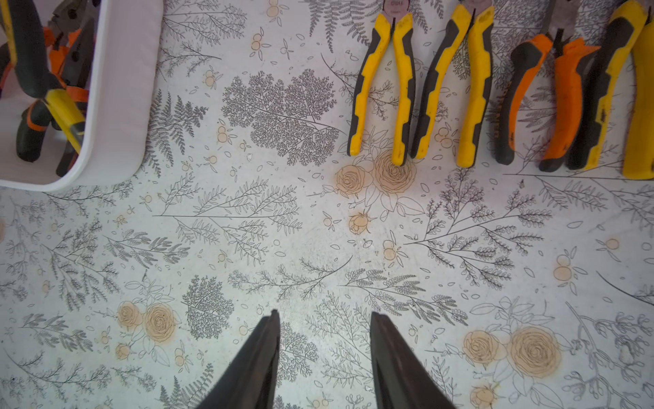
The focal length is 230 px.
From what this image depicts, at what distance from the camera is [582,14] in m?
0.199

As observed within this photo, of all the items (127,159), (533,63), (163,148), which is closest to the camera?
(533,63)

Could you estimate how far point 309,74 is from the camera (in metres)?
0.234

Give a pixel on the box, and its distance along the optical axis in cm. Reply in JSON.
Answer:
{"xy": [120, 88], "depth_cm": 21.4}

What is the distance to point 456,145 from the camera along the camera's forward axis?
21.1cm

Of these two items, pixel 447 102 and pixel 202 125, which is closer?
pixel 447 102

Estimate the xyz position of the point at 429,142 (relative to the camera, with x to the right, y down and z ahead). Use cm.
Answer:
(10.1, -5.0, 21.5)

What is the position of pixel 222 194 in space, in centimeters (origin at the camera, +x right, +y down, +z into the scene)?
(-10.7, -0.6, 24.5)

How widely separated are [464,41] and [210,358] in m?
0.387

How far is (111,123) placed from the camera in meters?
0.208

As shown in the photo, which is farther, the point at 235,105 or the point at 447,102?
the point at 235,105

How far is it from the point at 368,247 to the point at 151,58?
29.5cm

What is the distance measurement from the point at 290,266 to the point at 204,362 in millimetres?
137

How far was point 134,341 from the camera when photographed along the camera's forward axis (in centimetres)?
25.8

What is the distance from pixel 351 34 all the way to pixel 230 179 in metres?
0.185

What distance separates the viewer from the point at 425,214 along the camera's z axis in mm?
212

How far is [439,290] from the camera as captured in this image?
0.208 metres

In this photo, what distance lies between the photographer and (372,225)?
0.720ft
